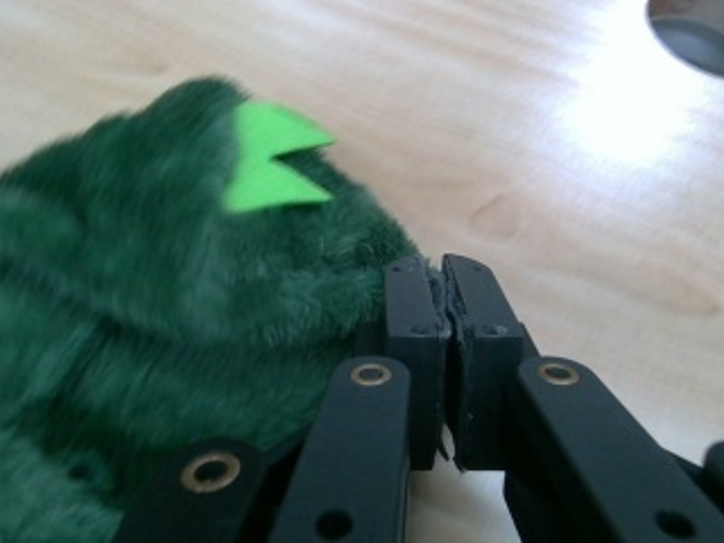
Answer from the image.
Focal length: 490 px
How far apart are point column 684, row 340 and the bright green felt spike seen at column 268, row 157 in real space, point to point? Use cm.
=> 10.5 centimetres
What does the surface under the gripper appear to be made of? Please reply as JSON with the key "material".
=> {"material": "wood or wood-effect laminate"}
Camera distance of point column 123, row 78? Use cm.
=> 14.5 centimetres
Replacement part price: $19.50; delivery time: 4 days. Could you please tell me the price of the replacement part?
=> The replacement part costs $19.50.
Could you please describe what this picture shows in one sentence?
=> A black robotic gripper with its jaws together is beside a fuzzy dark green plush item with a bright green pointed piece, on a light wood-grain surface.
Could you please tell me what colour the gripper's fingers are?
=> Black
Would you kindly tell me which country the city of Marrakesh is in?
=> Morocco
